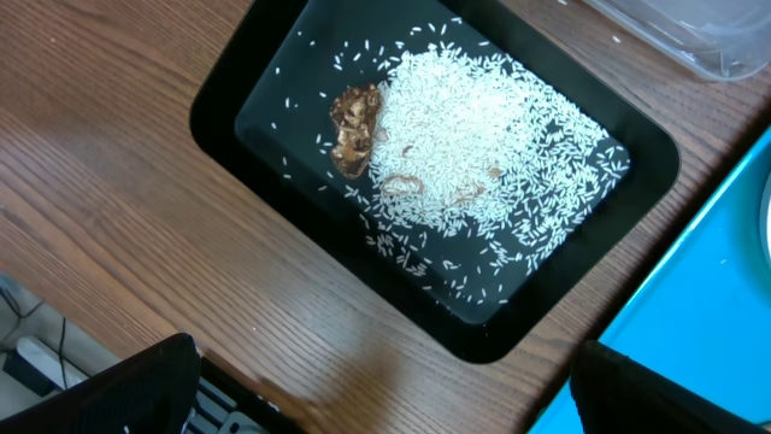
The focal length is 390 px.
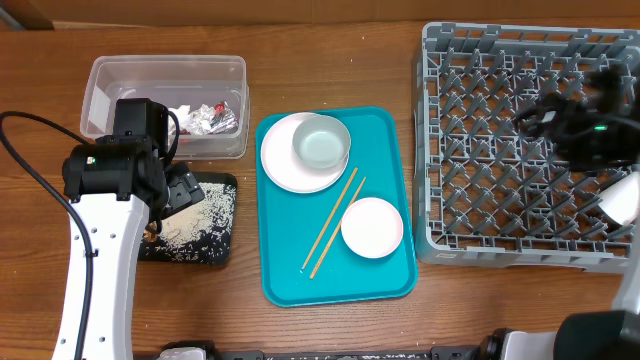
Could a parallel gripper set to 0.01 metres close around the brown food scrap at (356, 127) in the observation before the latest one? no
